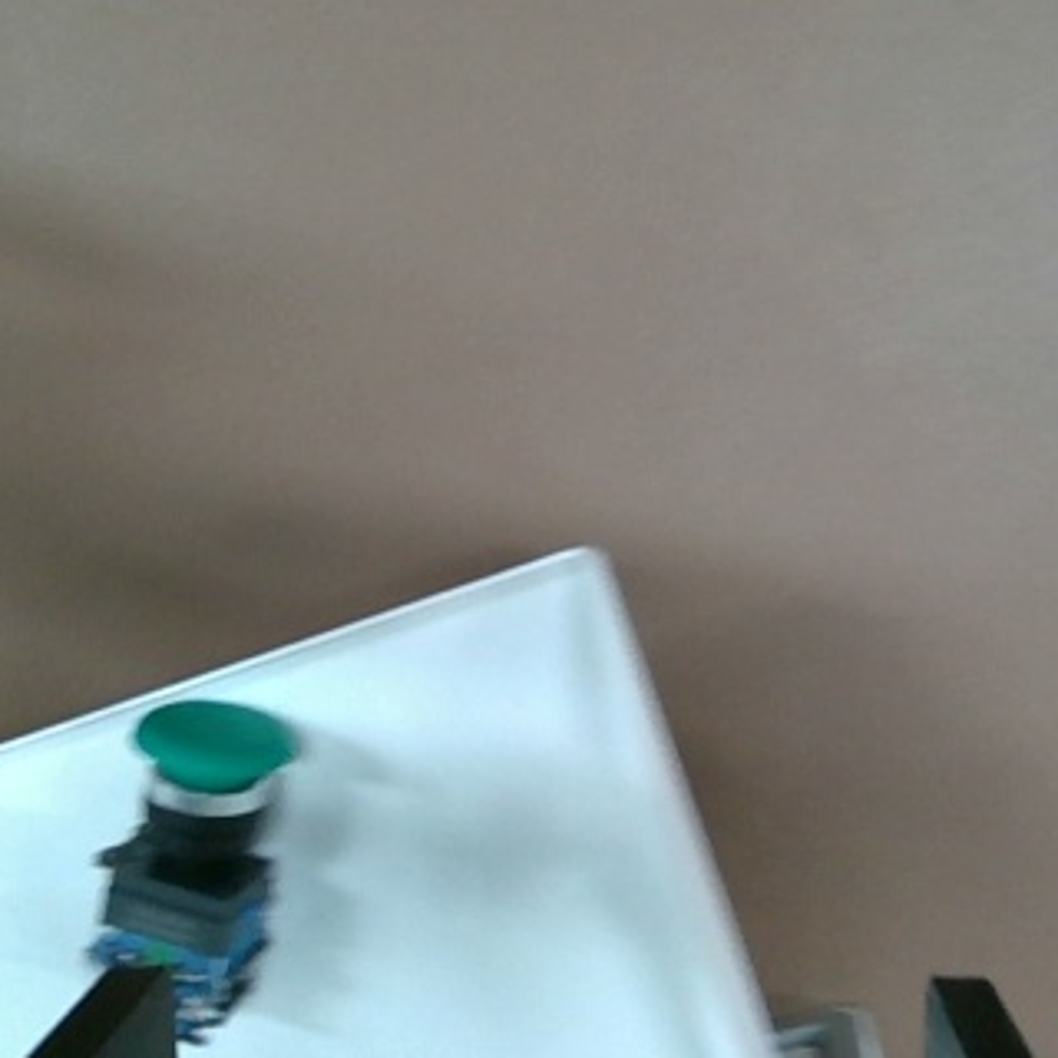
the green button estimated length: 3.7cm
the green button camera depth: 31.3cm
